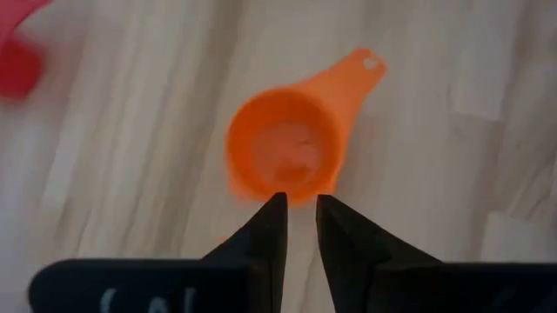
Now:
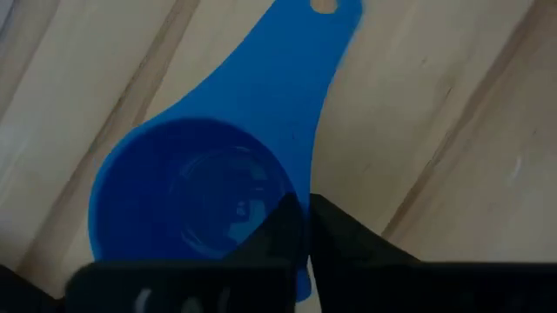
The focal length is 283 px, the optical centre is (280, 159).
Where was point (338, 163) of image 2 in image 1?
out of view
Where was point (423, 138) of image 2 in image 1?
out of view
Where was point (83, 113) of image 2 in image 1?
out of view
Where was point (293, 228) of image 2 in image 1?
on the gripper
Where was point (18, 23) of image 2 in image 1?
out of view
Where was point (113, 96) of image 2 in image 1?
out of view
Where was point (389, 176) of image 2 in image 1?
out of view
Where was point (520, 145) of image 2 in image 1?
out of view
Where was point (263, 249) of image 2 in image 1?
on the gripper
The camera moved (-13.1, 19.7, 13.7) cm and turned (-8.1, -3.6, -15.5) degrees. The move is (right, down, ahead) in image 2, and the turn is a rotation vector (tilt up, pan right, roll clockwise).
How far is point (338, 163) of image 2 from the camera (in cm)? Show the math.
In image 1: out of view, so can't triangulate
Depth: about 13.8 cm
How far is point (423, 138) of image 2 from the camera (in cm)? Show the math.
In image 1: out of view, so can't triangulate
Depth: about 13.4 cm
